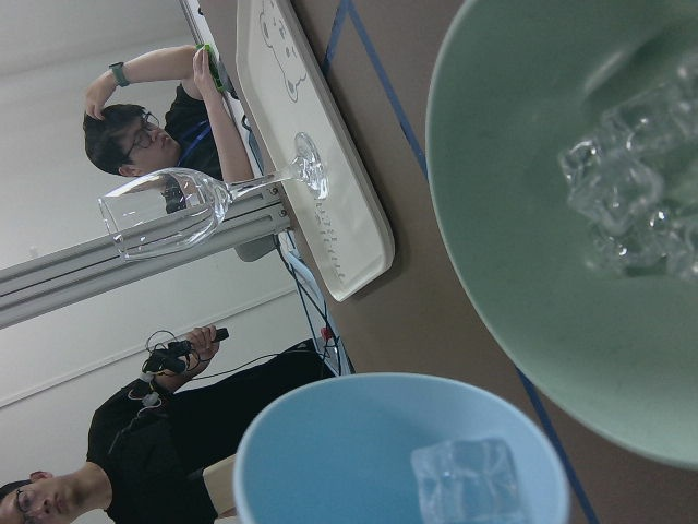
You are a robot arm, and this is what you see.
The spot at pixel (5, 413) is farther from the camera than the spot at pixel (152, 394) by 1003 millimeters.
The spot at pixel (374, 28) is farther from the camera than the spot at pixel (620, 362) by 137 millimeters.
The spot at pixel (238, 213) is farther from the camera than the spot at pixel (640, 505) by 420 millimeters.
